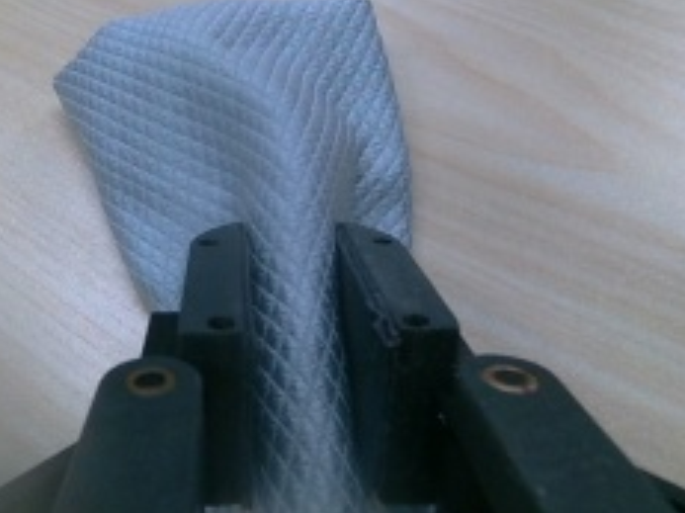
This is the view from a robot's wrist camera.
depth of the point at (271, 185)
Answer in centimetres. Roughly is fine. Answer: 9 centimetres
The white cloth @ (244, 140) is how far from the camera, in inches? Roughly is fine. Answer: 4 inches
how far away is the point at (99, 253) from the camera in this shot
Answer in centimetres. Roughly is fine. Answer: 12 centimetres
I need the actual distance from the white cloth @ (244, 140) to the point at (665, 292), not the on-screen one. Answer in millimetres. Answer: 82 millimetres
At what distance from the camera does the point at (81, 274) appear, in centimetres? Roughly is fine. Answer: 12 centimetres
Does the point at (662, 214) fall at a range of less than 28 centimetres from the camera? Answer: yes
